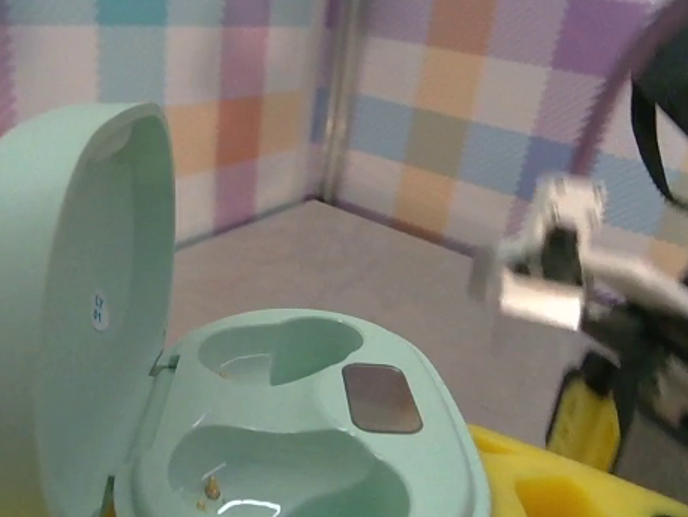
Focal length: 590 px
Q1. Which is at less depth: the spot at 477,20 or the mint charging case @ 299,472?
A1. the mint charging case @ 299,472

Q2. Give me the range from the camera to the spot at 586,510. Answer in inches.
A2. 2.7 in

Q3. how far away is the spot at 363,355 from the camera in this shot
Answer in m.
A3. 0.087 m

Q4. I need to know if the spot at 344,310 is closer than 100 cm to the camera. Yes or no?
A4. yes

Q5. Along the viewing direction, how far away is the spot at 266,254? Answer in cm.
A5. 72.2 cm

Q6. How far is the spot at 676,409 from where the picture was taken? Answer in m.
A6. 0.226 m

